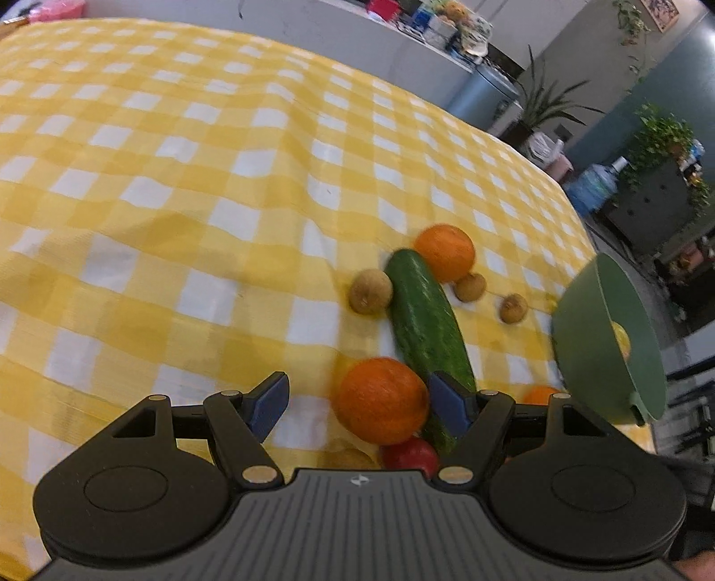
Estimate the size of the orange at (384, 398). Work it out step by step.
Actual size ≈ 4.2 cm
Edges: (355, 435), (410, 368)
Size in pixels = √((410 − 355)² + (435 − 368)²) = 87 px
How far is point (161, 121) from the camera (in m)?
0.20
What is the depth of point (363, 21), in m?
1.10
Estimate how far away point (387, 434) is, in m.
0.15
